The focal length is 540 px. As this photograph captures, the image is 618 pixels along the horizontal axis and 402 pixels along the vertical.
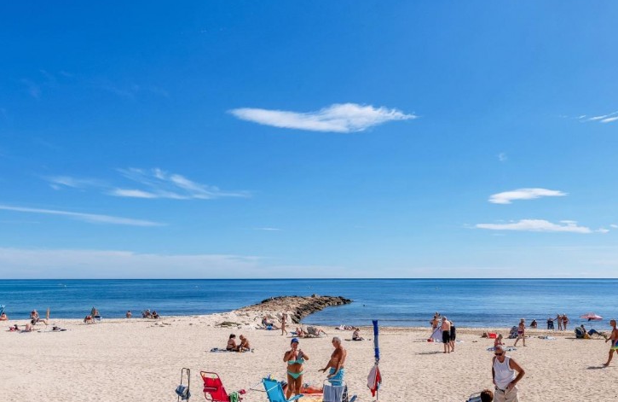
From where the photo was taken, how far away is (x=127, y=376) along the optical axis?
51.8 feet

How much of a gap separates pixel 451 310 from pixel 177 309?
34.6 metres

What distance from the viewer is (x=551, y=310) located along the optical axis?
216 feet

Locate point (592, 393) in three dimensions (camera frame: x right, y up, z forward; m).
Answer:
(7.20, -4.93, 12.72)

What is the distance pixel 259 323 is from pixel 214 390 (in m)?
25.4

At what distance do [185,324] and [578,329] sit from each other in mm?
23580

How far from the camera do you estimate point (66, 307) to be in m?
74.4

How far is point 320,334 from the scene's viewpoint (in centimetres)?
2878

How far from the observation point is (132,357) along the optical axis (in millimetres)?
20164

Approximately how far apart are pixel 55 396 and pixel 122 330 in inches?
715

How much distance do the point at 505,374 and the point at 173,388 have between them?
28.4 ft

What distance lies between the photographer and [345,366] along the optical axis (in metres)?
18.3

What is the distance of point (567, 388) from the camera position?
44.0 feet

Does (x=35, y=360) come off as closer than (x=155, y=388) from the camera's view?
No

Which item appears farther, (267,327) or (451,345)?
(267,327)

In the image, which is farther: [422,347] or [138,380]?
[422,347]

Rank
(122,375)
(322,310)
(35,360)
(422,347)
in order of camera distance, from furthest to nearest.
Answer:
1. (322,310)
2. (422,347)
3. (35,360)
4. (122,375)

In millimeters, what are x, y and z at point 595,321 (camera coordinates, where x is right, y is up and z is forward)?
(28061, -11871, 49539)

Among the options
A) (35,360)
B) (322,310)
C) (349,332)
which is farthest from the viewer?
(322,310)

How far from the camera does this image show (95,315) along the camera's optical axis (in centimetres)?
3987

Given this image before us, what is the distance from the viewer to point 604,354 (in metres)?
20.3

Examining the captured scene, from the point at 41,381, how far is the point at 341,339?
15376 mm

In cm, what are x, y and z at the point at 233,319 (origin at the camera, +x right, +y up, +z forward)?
(-504, -830, 3699)
